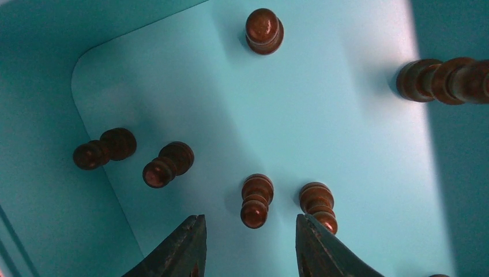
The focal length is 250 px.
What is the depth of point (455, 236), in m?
0.114
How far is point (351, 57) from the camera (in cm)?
10.2
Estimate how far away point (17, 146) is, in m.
0.090
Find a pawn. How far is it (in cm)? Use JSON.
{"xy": [114, 147], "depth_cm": 11.2}
